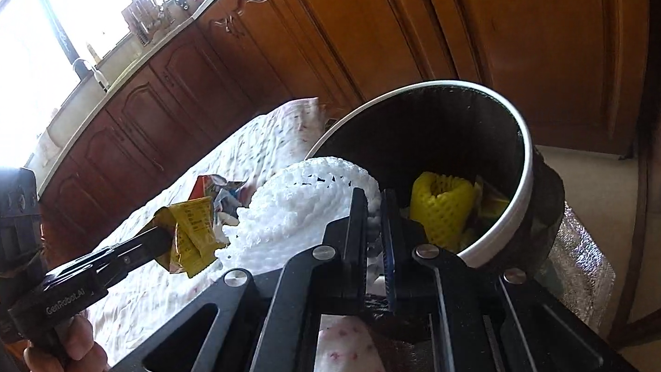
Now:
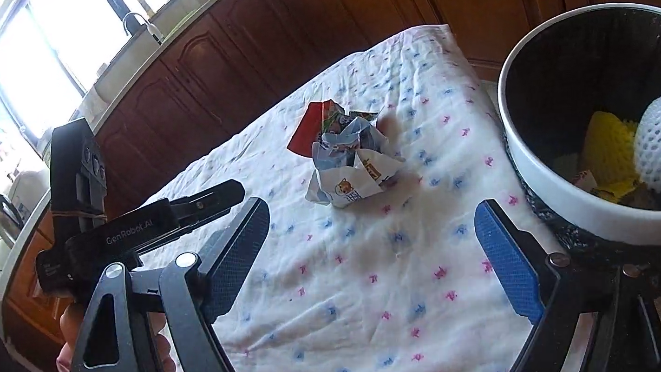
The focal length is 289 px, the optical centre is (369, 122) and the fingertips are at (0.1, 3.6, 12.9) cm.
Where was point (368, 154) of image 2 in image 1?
[224, 217]
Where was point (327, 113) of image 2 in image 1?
[205, 184]
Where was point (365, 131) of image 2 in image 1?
[224, 200]
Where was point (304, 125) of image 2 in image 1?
[195, 192]
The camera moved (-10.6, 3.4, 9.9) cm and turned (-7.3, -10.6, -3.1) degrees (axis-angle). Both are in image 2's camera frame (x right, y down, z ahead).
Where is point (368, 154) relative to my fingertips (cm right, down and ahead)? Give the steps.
In image 1: (224, 217)
Lens distortion: too large to triangulate
Depth: about 20.0 cm
Right of the camera = (x - centre x) * depth / focal length = (368 - 369) * 20.0 / 289 = -0.1 cm
Down from the camera = (y - centre y) * depth / focal length = (154 - 122) * 20.0 / 289 = 2.2 cm
Offset = (right, down, depth) - fingertips = (-0.1, 2.2, 20.0) - (0.1, 3.6, 12.9) = (-0.2, -1.4, 7.1) cm
Would the fingertips close on that exact spot? no
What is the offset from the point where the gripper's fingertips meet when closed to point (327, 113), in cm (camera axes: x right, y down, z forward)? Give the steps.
In image 1: (205, 184)
Lens distortion: too large to triangulate
Depth: about 24.0 cm
Right of the camera = (x - centre x) * depth / focal length = (327 - 369) * 24.0 / 289 = -3.5 cm
Down from the camera = (y - centre y) * depth / focal length = (113 - 122) * 24.0 / 289 = -0.7 cm
Offset = (right, down, depth) - fingertips = (-3.5, -0.7, 24.0) - (0.1, 3.6, 12.9) = (-3.6, -4.3, 11.1) cm
Would the fingertips close on that exact spot? no
